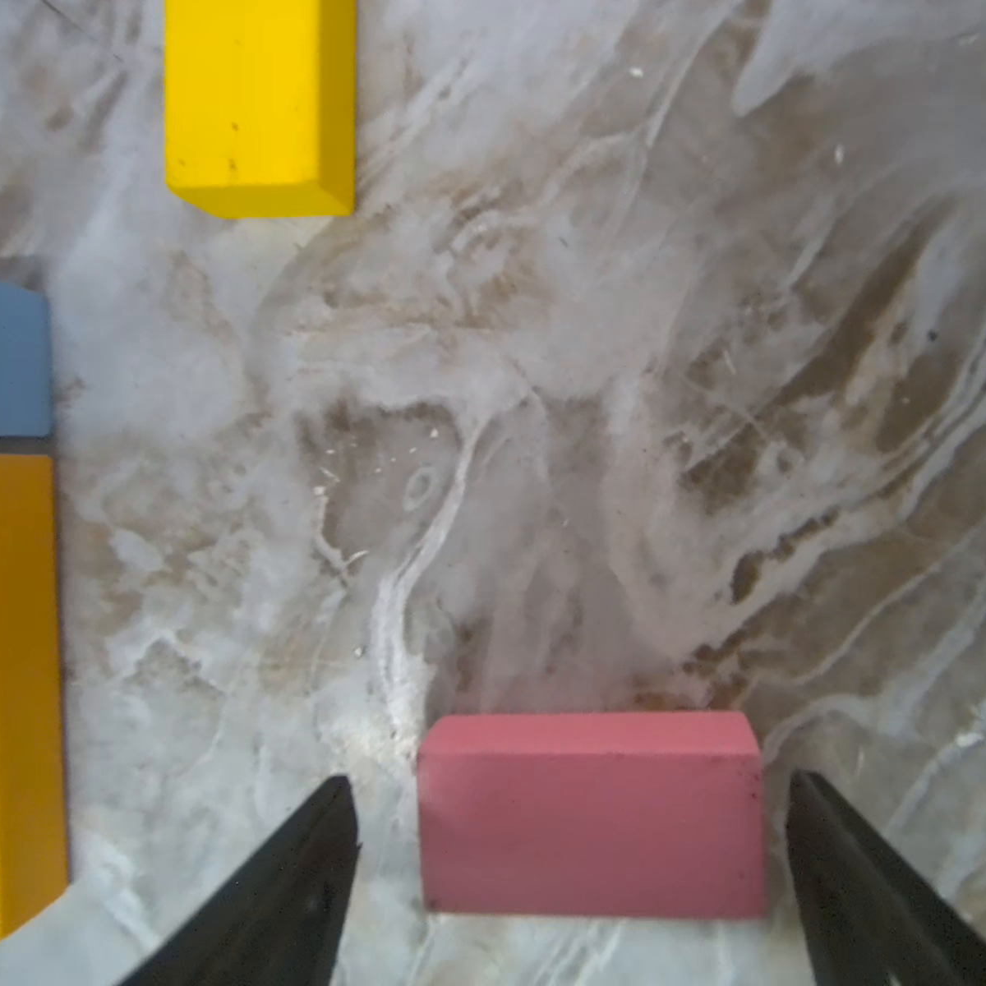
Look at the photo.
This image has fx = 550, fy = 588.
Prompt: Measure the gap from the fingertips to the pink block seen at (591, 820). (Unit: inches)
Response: 0.1 inches.

